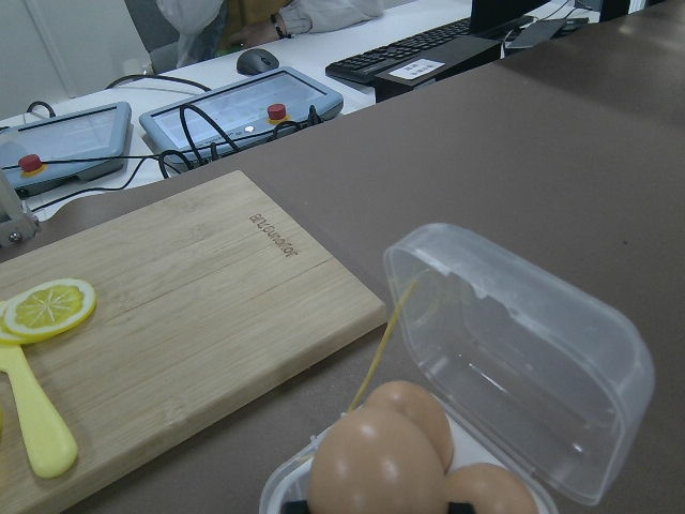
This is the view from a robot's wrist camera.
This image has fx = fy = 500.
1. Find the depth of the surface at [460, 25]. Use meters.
It's about 1.075 meters away.
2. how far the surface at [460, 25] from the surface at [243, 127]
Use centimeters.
approx 59.6 centimeters
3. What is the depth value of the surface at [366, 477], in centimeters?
Estimated at 14.0 centimeters.
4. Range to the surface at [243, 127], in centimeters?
The surface at [243, 127] sits about 76.5 centimeters away.
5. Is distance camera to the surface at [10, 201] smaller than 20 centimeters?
No
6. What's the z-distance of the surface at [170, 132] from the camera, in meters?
That's 0.779 meters.
